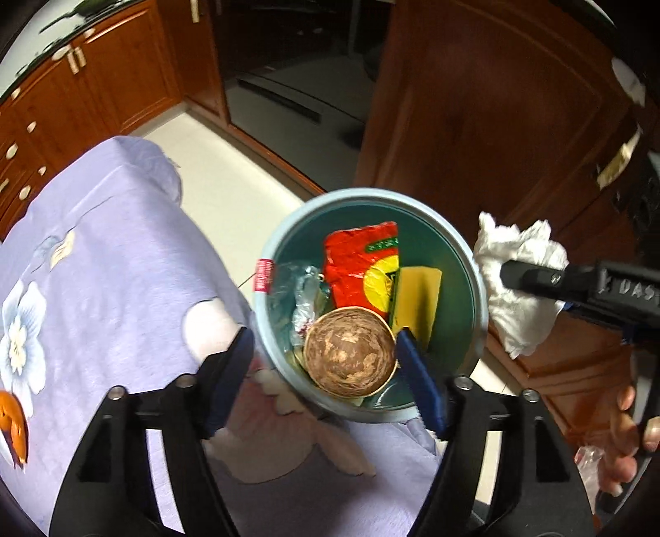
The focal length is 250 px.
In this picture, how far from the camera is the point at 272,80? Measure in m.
About 0.490 meters.

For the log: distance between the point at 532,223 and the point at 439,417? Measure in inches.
About 14.7 inches.

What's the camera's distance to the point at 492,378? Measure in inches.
About 22.8 inches.

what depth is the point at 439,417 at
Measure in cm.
About 6.1 centimeters.

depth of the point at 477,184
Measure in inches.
About 12.8 inches.

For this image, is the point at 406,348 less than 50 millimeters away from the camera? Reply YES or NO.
NO.

